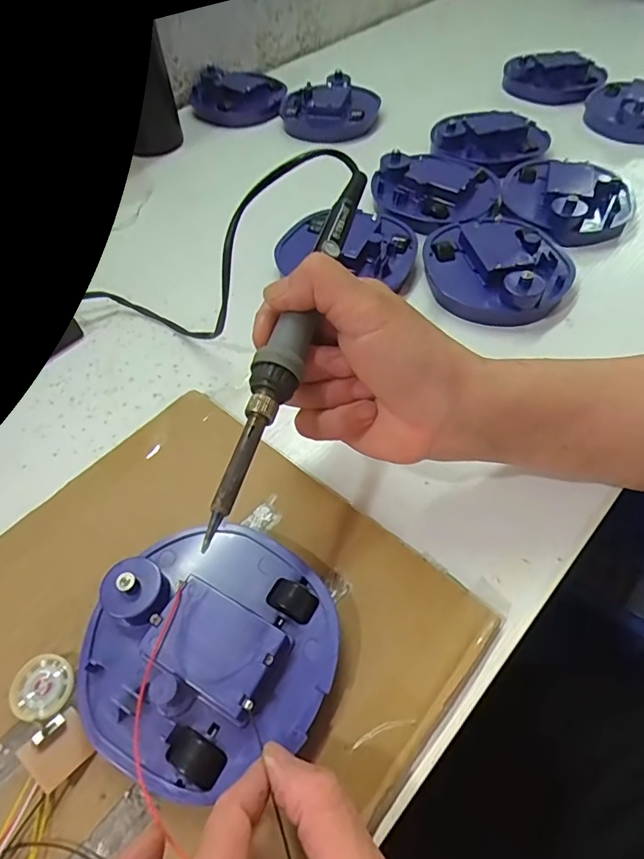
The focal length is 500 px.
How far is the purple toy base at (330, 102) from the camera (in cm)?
54.0
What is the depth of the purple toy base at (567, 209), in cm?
42.4
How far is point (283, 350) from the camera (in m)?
0.222
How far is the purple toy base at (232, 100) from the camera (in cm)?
57.1
